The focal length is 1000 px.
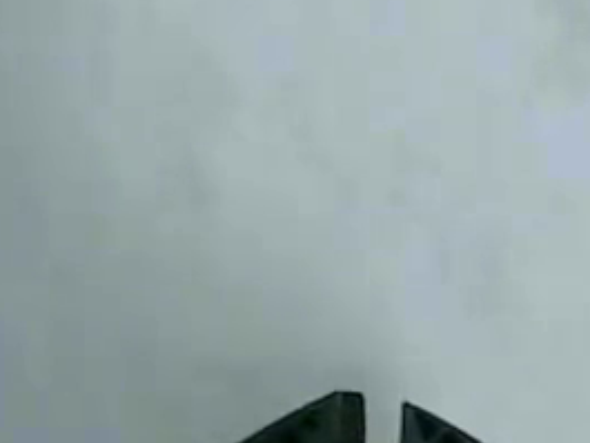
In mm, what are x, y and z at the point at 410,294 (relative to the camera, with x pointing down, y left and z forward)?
(11, -18, 156)

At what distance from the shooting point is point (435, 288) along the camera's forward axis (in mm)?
156

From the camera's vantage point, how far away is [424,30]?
0.161 metres

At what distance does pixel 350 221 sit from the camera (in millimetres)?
159

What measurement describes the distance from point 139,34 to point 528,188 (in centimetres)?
6.6

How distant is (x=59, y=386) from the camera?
16.0 centimetres

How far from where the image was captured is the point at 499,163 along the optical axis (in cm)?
15.7

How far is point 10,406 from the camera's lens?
16.0 cm

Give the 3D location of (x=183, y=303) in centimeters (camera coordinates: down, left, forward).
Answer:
(1.3, 1.7, 16.0)

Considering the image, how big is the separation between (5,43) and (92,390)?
0.056 meters

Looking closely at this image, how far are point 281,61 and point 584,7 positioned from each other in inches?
1.93

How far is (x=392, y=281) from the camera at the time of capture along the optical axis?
157 mm

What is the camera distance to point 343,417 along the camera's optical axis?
0.127 meters

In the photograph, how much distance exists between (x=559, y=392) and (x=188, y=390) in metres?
0.058

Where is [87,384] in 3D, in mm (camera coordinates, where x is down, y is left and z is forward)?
(25, 32, 160)

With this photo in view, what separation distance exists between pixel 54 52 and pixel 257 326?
0.054 meters

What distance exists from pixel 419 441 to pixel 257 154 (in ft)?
0.193

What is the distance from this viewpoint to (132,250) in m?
0.161
